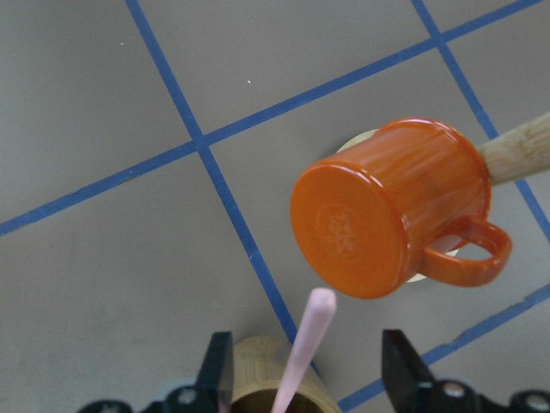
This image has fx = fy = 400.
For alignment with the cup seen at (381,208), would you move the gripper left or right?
right
